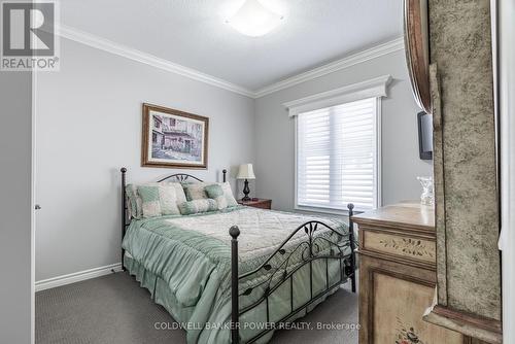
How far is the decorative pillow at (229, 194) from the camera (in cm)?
347.9
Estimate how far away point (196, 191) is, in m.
3.234
